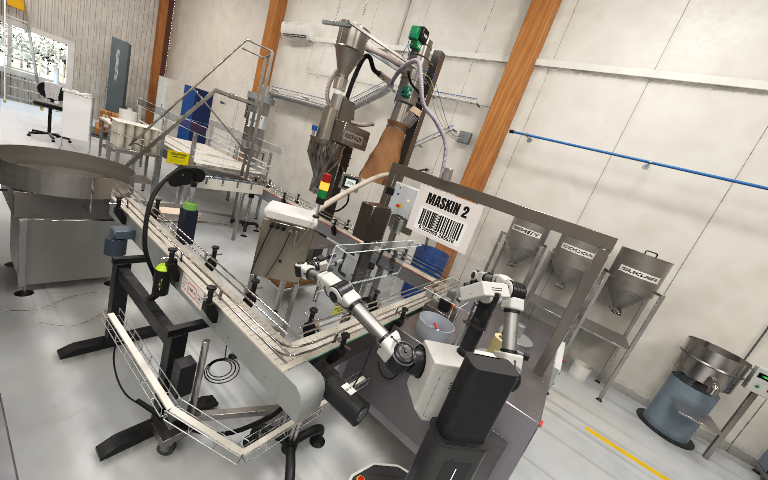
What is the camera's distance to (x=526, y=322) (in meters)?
2.798

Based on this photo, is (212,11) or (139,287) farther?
(212,11)

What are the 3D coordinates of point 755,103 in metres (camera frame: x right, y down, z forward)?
(3.907, -1.436, 3.183)

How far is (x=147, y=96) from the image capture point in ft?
35.158

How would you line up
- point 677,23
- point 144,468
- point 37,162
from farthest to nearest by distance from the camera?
point 677,23 > point 37,162 > point 144,468

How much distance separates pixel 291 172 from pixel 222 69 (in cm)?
441.9

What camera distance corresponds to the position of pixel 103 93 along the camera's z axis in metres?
9.832

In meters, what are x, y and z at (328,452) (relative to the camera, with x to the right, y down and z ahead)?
(-0.343, 1.315, 1.872)

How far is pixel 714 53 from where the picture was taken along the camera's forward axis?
3337mm

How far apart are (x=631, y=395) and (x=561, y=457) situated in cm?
214.6

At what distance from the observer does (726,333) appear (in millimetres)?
3347

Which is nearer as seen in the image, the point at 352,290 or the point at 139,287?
the point at 352,290

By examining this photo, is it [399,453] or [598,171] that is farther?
[598,171]

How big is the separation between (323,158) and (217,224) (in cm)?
204.5

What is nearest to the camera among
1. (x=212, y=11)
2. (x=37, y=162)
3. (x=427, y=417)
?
(x=427, y=417)

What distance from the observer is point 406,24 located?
213.82 inches

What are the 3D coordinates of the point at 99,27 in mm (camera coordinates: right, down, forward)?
(-8647, -6459, 9198)

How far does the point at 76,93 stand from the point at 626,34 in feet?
29.272

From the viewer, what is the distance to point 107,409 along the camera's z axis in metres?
1.692

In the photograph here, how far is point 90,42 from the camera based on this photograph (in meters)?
9.179

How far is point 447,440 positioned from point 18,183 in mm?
3064

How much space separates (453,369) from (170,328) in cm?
136.6

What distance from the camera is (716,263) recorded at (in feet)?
11.069
